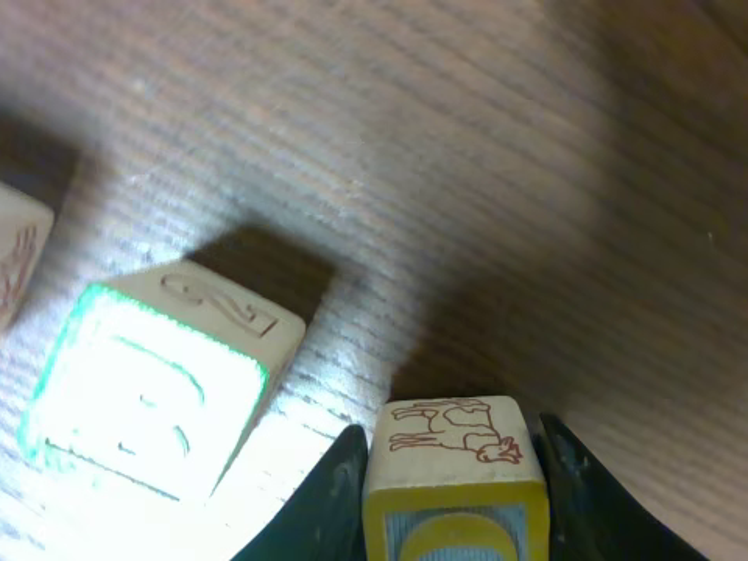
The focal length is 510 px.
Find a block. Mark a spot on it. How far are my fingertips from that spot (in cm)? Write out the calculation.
Where the fingertips would meet: pixel (438, 464), depth ~ 9.5 cm
Block: pixel (455, 491), depth ~ 8.0 cm
Ahead = object depth - fingertip depth = 8.0 - 9.5 = -1.5 cm
Right of the fingertips ~ 0.3 cm
Down from the fingertips ~ -0.1 cm
Distance = sqrt(ahead**2 + right**2 + down**2) = sqrt((-1.5)**2 + 0.3**2 + (-0.1)**2) = 1.5 cm
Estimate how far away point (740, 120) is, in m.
0.106
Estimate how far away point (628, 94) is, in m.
0.104
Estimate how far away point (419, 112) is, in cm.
10.2
